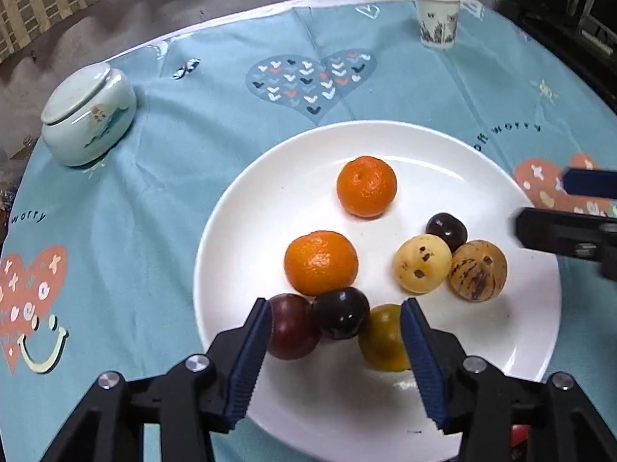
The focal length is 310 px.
Input: If the white plate at (527, 359) must leave the photo by the nearest side, which way does it travel, left or right?
Output: right
Input: For a narrow frame that holds only half the photo, left or right, which half should go in so the part of the white plate at (527, 359) is included?
Output: right
